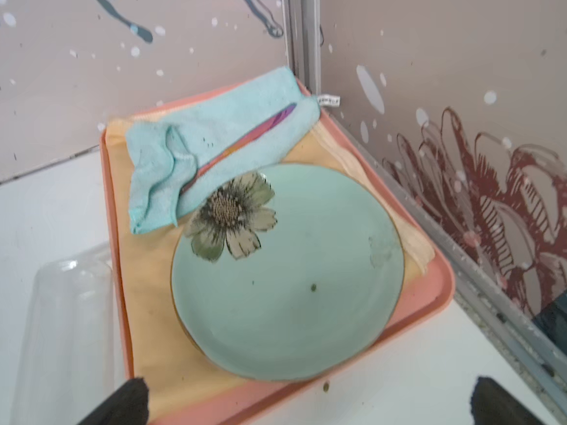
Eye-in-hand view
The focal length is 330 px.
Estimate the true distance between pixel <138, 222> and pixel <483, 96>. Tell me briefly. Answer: The straight-line distance between pixel <138, 222> and pixel <483, 96> is 0.328 meters.
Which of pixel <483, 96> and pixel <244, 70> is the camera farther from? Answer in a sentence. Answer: In this photo, of pixel <483, 96> and pixel <244, 70>, the more distant one is pixel <244, 70>.
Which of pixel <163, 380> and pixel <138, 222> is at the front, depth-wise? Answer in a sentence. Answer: When pixel <163, 380> and pixel <138, 222> are compared by distance to the camera, the closer is pixel <163, 380>.
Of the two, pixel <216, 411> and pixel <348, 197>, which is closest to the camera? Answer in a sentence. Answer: Of pixel <348, 197> and pixel <216, 411>, the one nearer the lens is pixel <216, 411>.
